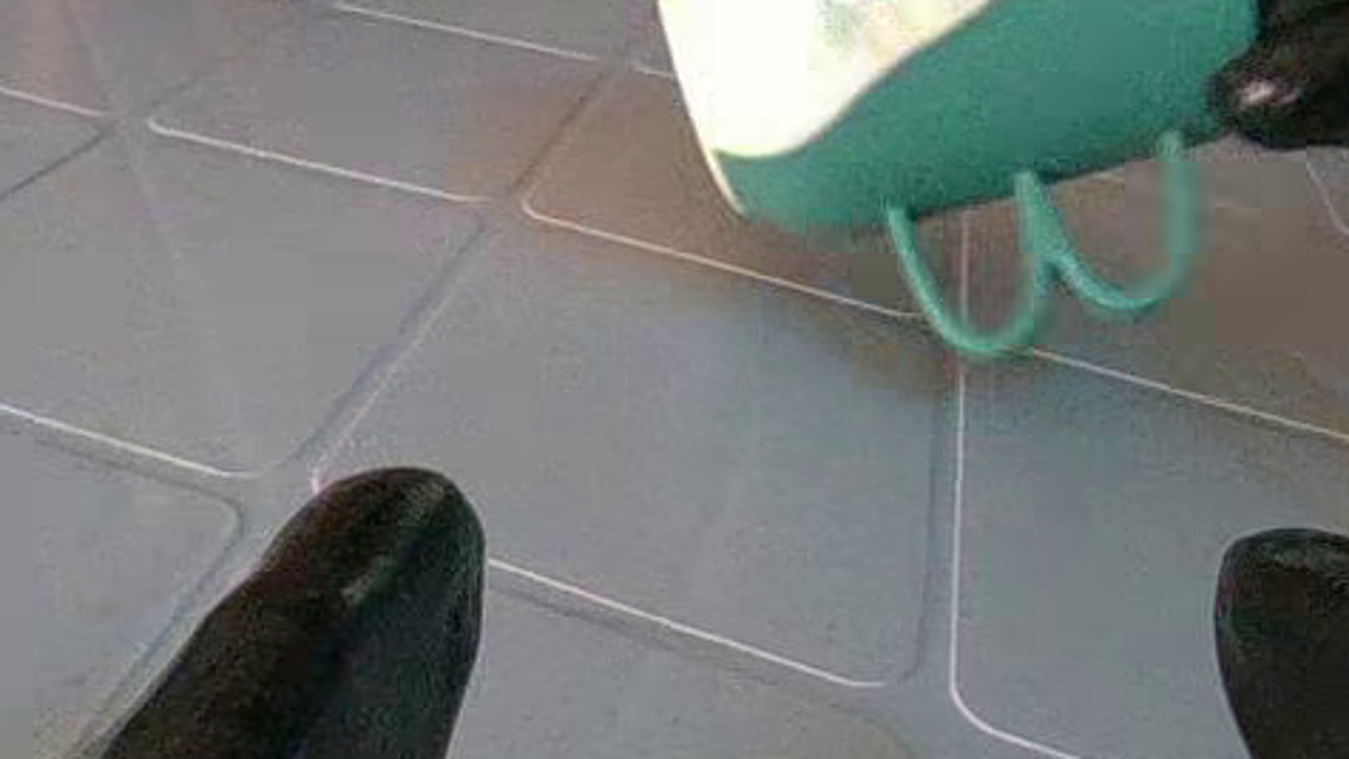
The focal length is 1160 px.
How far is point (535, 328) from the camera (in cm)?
23.3
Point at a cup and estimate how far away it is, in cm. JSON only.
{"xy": [986, 27], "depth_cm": 18.3}
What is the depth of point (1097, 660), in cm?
17.7
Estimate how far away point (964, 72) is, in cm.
18.9
